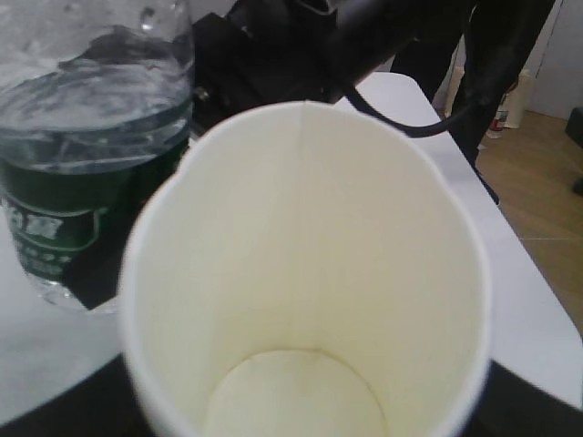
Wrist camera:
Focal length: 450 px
- Which of the wooden floor at [538, 174] and the spot at pixel [80, 398] is at the greater distance from the camera?
= wooden floor at [538, 174]
- What is the range offset of the spot at pixel [544, 174] behind the spot at pixel [569, 350] (inches)? Just the number.
= 60.2
- Tell me whether the spot at pixel [398, 92] is closer to the camera than the spot at pixel [25, 324]. Write 1 for yes and 0 for no.
= 0
- How far into the scene is the spot at pixel [567, 60], counting from the camera (inches)? Just the number.
= 78.0
- Distance of the spot at pixel [393, 86] from the lens (inches)? Just the number.
= 19.6
- Length of the straight line joining the wooden floor at [538, 174] and the spot at pixel [567, 60] (inches)? Just the number.
= 24.3
